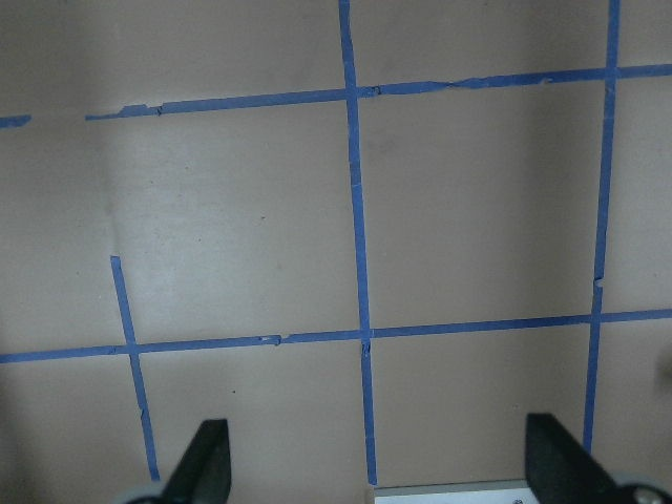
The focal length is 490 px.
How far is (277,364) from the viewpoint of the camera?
51.8cm

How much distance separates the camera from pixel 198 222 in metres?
0.481

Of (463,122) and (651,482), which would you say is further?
(651,482)

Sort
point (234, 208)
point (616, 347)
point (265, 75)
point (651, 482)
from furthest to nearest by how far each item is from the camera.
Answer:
point (651, 482) → point (616, 347) → point (234, 208) → point (265, 75)

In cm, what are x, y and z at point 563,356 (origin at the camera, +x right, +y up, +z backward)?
(23.7, -11.0, -51.3)

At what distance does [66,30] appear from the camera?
1.438ft

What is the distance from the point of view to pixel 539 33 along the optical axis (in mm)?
435

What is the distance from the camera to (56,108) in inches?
17.92

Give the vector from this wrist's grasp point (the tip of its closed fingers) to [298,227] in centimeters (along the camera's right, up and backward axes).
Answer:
(-5.1, 8.2, -32.1)

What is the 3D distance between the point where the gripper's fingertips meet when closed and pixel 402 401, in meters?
0.387

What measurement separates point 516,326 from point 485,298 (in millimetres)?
45

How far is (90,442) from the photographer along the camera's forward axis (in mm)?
544

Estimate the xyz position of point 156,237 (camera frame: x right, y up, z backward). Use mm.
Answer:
(-180, 14, -485)

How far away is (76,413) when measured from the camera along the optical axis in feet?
1.754

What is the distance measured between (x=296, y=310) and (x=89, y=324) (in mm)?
217

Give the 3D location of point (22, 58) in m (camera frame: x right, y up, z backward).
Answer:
(-0.289, 0.178, -0.444)

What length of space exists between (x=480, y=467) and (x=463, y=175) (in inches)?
12.91

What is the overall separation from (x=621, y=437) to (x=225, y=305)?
455 mm

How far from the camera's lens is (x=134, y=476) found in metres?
0.554

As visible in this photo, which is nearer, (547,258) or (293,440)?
(547,258)

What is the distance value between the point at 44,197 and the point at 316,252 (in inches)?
10.66

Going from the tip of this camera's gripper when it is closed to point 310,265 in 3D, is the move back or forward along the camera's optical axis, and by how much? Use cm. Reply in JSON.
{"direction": "forward", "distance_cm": 33.1}

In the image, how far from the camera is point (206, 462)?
122 mm

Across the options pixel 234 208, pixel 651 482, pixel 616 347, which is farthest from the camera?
pixel 651 482

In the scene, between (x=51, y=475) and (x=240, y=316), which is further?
(x=51, y=475)

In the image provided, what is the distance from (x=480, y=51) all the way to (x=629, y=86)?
0.142 m

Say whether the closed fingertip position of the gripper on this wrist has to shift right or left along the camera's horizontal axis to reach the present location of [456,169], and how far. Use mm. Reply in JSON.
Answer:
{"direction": "right", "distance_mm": 101}
